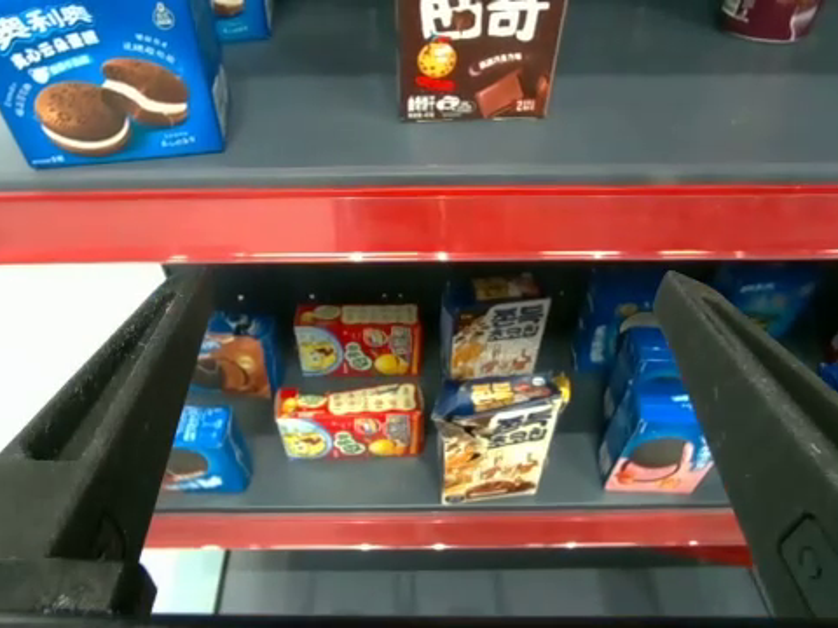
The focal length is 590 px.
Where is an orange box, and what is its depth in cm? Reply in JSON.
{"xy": [357, 424], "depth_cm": 62.2}
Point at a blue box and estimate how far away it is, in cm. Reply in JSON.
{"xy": [100, 68], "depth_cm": 29.5}
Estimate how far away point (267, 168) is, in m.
0.317
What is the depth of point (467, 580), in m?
0.962
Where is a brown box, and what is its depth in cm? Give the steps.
Location: (480, 44)
Opposite edges: (400, 60), (556, 60)
Size in pixels = 556 - 400 = 156 px
Physical size ≈ 8.8 cm
Distance from the camera = focal length × physical size / size in pixels = 590 × 8.8 / 156 = 33.3 cm
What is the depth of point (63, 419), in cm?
8.3
